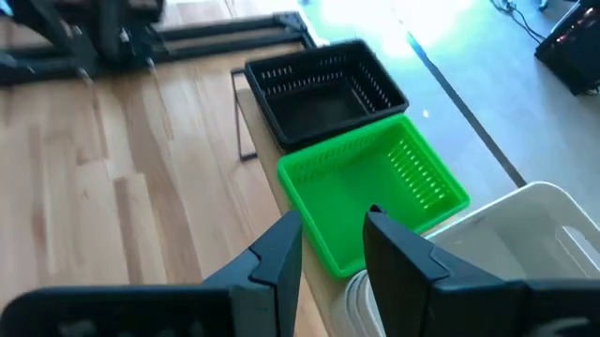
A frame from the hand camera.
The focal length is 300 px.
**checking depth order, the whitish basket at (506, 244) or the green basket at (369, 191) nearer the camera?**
whitish basket

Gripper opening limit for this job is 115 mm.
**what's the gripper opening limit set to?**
115 mm

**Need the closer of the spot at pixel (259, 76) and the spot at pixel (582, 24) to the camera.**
spot at pixel (259, 76)

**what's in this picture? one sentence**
A wrist camera view shows dark gripper fingers over a wooden tabletop, with plastic baskets and a white bin along its edge and a grey floor beyond.

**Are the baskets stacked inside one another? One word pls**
No

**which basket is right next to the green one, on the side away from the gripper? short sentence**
The black basket is next to the green one.

